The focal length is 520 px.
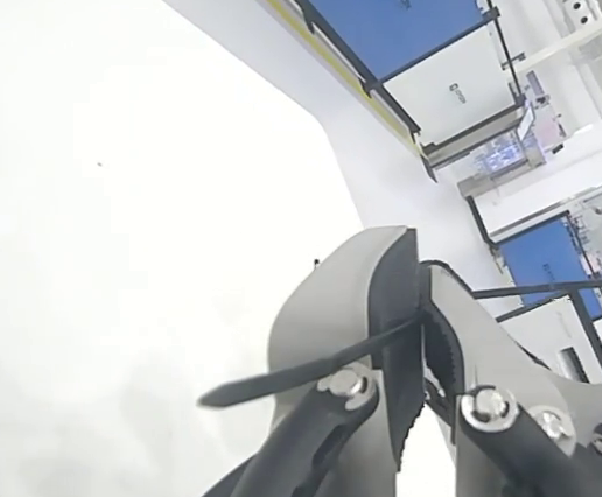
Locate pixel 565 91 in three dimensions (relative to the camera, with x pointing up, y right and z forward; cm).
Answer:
(138.4, 233.4, 414.4)

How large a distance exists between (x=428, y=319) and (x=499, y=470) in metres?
0.043

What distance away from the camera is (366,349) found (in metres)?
0.103

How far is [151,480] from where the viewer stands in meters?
0.306

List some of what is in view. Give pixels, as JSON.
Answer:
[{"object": "black zip tie", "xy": [301, 371]}]

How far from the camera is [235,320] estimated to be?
421 mm

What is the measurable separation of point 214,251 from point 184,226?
0.033 m

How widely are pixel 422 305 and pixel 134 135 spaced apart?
332 millimetres

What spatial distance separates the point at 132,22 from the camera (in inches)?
17.76

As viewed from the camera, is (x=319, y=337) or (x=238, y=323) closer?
(x=319, y=337)

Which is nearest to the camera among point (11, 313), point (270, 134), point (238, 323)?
point (11, 313)

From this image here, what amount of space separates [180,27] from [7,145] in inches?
10.02

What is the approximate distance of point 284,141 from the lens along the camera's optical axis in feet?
2.049

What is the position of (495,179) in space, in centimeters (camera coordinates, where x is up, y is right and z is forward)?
(52.9, 150.1, 371.0)

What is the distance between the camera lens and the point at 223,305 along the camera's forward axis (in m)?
0.417

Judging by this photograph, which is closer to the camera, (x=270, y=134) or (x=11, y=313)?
(x=11, y=313)

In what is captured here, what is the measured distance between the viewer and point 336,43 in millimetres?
2557

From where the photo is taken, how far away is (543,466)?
7.2cm
